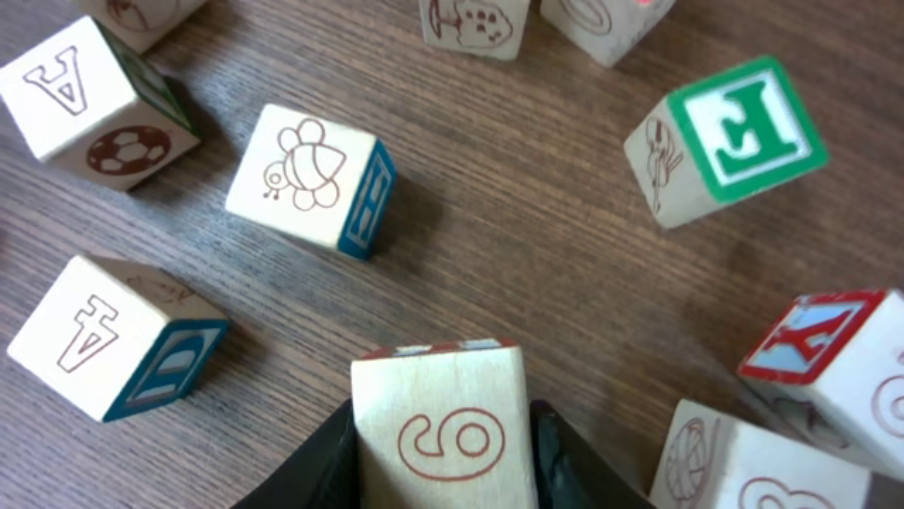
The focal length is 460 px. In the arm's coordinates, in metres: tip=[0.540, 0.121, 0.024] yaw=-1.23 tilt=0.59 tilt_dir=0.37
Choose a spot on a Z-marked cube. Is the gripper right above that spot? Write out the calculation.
Z-marked cube: pixel (117, 338)
Spot straight below the gripper: (446, 421)
Offset right in the image ≈ -0.080 m
Offset up in the image ≈ 0.016 m
Image right, in the arm's axes = (cos(yaw), sin(yaw)) = (cos(-1.23), sin(-1.23)) = (0.334, -0.942)
Image up, in the arm's axes = (-sin(yaw), cos(yaw)) = (0.942, 0.334)
Move = offset right * image right + offset up * image up = -0.080 * (0.334, -0.942) + 0.016 * (0.942, 0.334) = (-0.012, 0.081) m
Target = tip + move = (0.540, 0.121) + (-0.012, 0.081) = (0.528, 0.202) m
Distance to move = sqrt((-0.012)^2 + 0.081^2) = 0.082 m
Lined up (within 0.02 m)? 0.082 >= 0.02, so no
